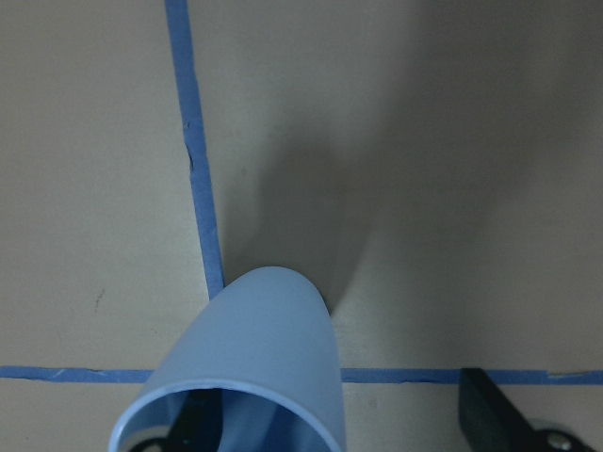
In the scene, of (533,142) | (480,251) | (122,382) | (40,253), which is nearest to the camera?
(533,142)

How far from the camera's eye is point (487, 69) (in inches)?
7.23

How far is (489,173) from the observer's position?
0.654 ft

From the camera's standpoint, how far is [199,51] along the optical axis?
19.1cm

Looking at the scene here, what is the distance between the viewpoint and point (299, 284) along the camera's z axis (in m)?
0.209

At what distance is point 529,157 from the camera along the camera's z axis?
0.195m

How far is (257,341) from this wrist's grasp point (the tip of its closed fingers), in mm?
38

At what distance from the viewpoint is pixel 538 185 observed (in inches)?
7.85

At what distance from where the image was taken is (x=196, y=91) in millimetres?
197

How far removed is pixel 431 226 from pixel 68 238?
188 mm

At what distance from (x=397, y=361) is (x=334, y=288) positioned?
56mm

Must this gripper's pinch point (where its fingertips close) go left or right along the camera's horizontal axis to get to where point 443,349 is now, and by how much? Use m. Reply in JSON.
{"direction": "right", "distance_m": 0.062}

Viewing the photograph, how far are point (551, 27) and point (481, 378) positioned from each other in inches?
5.58

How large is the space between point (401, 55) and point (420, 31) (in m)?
0.012

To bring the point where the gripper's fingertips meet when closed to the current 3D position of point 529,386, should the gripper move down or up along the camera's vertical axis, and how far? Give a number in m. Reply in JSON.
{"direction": "down", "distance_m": 0.030}

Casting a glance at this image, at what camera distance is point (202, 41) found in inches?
7.46

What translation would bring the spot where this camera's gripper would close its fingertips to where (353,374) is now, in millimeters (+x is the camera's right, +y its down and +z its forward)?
(15, 26, 85)

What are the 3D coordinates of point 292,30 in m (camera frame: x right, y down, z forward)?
(-0.006, -0.083, 0.185)

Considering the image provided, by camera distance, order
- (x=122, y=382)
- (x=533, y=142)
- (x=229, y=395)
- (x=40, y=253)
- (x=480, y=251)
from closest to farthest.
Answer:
(x=229, y=395) → (x=533, y=142) → (x=480, y=251) → (x=40, y=253) → (x=122, y=382)

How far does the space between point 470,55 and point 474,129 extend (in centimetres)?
3.1

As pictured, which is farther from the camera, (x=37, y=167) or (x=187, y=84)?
(x=37, y=167)

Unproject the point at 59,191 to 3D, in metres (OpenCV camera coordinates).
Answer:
(-0.125, -0.017, 0.221)

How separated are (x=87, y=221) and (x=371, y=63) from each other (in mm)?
162

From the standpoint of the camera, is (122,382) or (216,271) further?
(122,382)

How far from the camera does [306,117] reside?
0.197 metres

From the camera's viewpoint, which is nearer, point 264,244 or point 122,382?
point 264,244

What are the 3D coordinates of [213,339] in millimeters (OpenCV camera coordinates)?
(-30, 37, 142)
